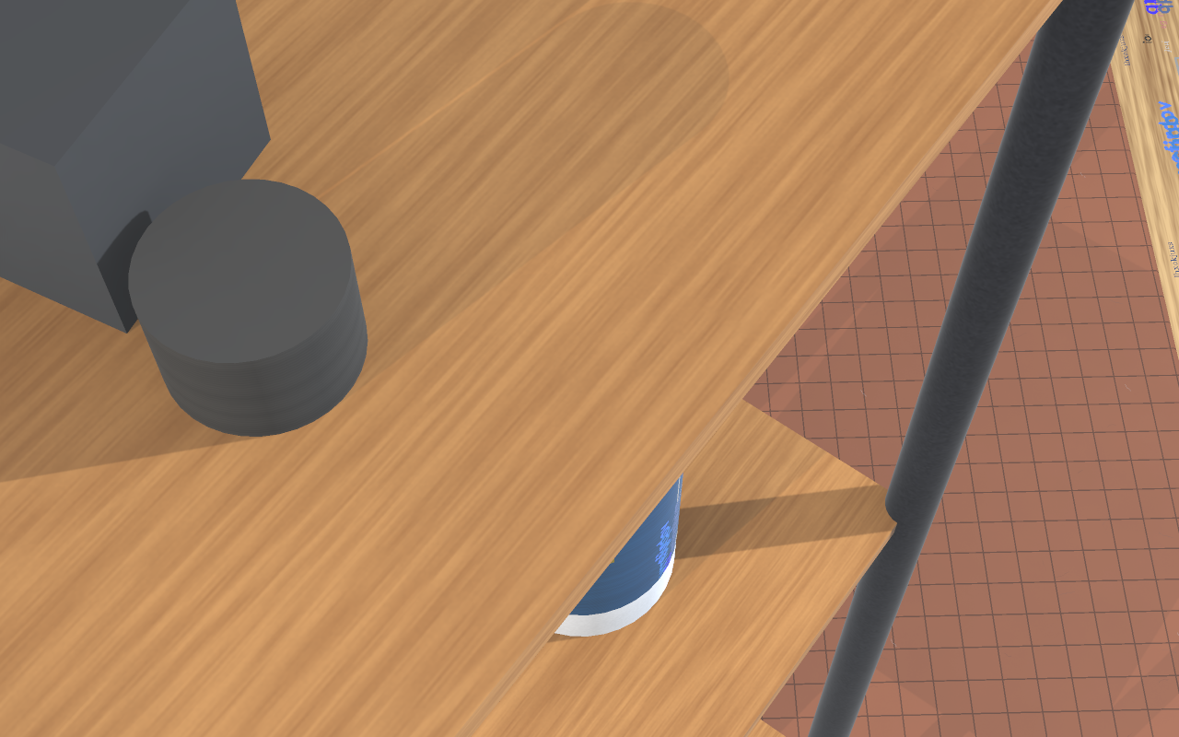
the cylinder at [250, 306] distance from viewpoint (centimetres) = 23.2
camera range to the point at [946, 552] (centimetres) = 99.4
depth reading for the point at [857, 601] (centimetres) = 54.7
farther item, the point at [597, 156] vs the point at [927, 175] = point at [927, 175]
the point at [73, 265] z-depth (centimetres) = 24.2
